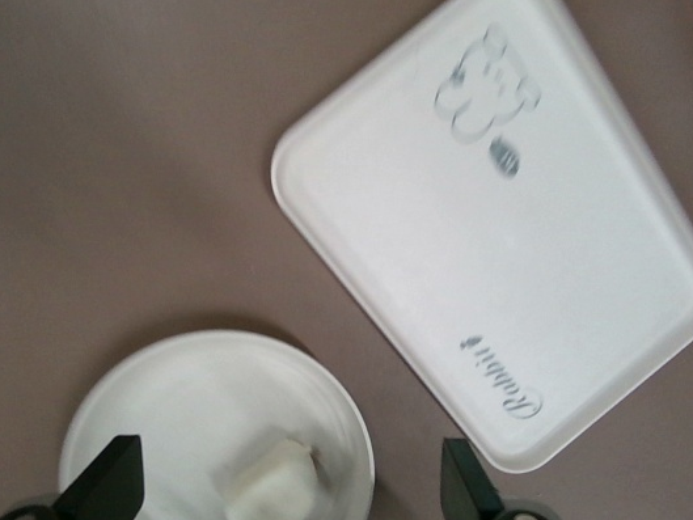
After a 0.3 m push forward along its pointing axis, is the end effector still shy of the bun?
No.

I'm trying to aim at the bun — tell me the sideways and up/down shift. Answer in m. Answer in a sentence.
You'd go 0.02 m to the left and 0.10 m down.

